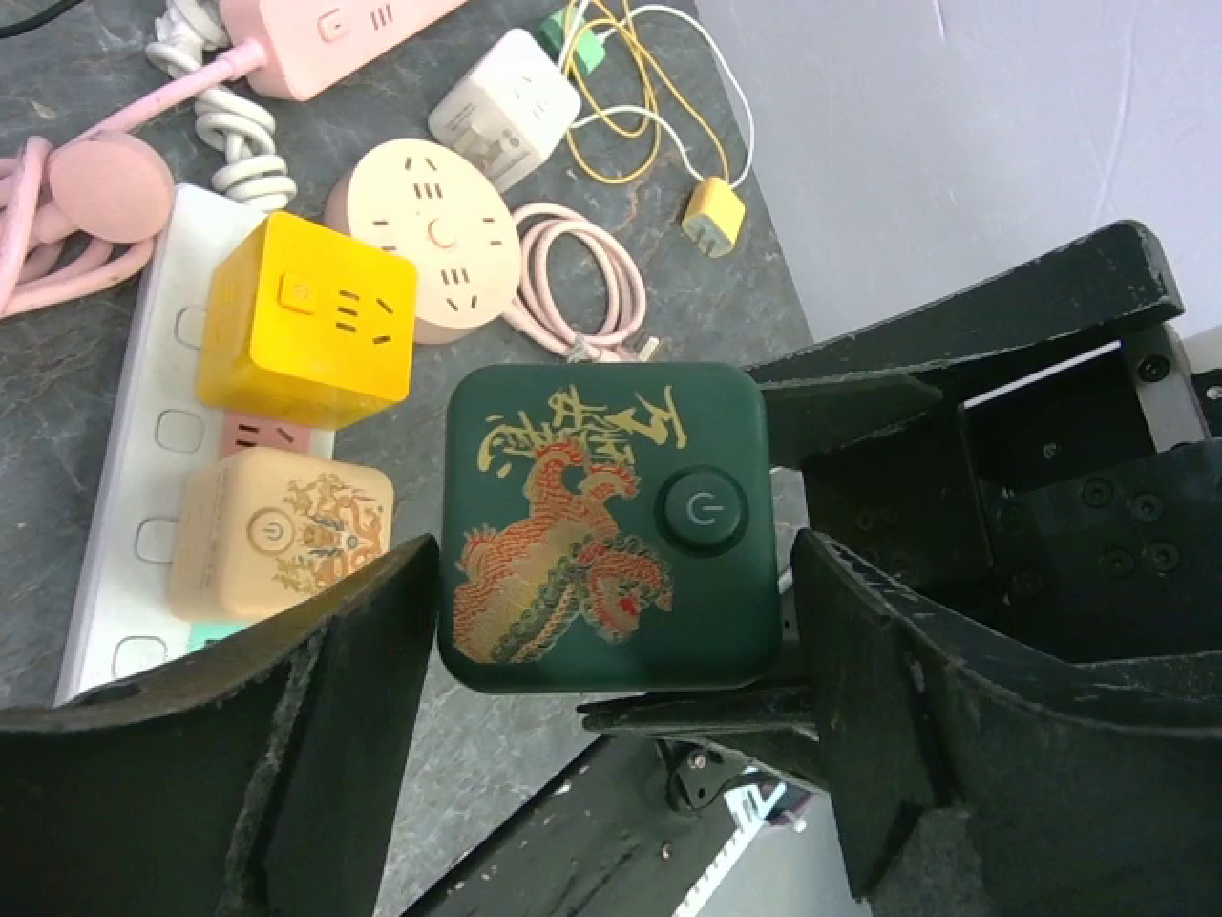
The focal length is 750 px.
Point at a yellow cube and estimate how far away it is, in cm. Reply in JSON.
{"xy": [312, 310], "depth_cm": 26.0}
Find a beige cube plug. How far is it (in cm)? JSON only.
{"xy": [277, 524], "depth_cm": 23.9}
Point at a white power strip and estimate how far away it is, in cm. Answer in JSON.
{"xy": [125, 631], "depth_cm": 25.7}
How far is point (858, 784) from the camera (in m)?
0.11
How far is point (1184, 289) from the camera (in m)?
0.54
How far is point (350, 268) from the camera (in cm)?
27.5
